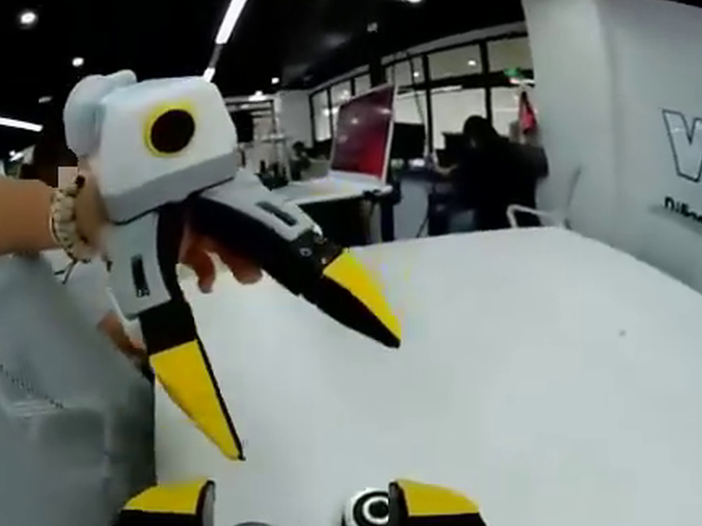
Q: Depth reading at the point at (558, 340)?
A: 36.7 centimeters
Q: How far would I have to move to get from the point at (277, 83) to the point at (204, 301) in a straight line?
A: 498.2 centimeters
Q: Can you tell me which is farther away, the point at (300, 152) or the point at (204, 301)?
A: the point at (300, 152)
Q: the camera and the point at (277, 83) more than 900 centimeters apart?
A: no
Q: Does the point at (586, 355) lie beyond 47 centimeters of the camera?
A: no
